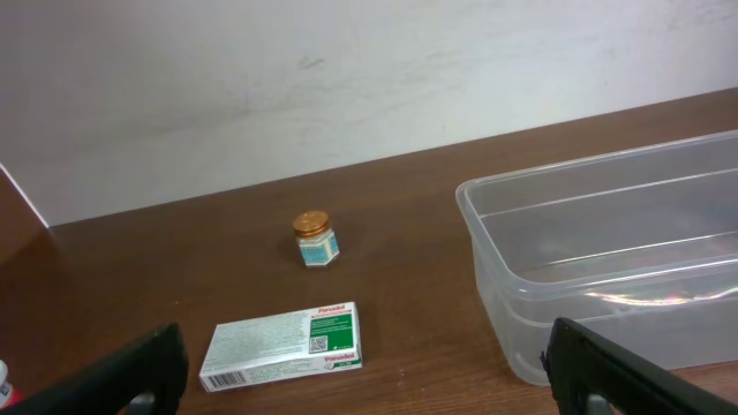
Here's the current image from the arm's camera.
Suppose the image is cut down the middle and the two halves trade places. Would the part of the container near x=603, y=231 then sit in the left-hand half?
yes
What sign is the container near x=603, y=231's horizontal offset from centre if leftward counts as positive, negative or positive?
negative
